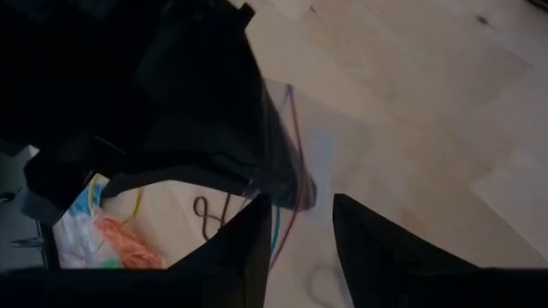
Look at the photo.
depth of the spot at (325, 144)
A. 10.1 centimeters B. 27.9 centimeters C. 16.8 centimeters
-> B.
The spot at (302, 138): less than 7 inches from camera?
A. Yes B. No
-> B.
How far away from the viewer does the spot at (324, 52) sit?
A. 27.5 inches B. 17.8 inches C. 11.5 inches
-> C.
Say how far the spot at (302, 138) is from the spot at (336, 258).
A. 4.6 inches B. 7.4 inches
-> A.
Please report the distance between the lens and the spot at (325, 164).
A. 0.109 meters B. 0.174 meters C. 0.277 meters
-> C.
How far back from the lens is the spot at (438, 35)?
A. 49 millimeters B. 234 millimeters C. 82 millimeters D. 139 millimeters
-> B.
